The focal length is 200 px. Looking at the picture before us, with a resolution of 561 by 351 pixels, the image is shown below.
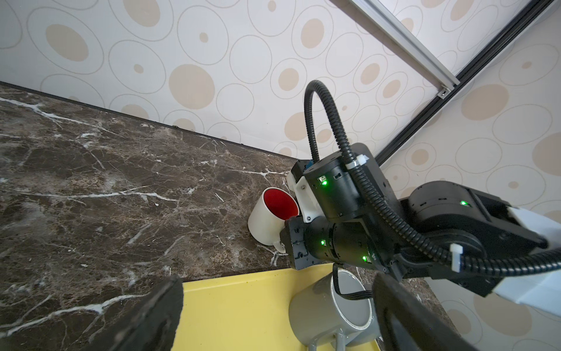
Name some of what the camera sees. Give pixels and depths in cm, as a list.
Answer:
- mug (270,218): 36.1 cm

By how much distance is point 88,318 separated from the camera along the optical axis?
23.1 centimetres

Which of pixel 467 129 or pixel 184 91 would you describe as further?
pixel 467 129

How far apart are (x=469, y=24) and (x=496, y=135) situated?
304 millimetres

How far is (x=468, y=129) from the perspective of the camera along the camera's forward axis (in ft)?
2.066

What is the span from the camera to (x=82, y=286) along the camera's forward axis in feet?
0.806

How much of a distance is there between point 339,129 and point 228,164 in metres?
0.384

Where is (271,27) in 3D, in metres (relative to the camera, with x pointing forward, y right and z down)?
(0.442, -0.016, -0.314)

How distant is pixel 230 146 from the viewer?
22.32 inches

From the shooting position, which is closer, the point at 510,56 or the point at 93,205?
the point at 93,205

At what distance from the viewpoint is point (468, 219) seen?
148 millimetres

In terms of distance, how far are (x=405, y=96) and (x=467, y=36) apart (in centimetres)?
19.7

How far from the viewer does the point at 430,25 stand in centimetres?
51.7

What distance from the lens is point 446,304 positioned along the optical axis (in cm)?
61.4

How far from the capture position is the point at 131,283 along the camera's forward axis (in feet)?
0.887

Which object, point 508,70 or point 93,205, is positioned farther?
point 508,70

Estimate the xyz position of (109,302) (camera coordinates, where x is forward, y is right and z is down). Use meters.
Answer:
(0.248, -0.214, 0.151)

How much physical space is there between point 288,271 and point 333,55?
0.508m
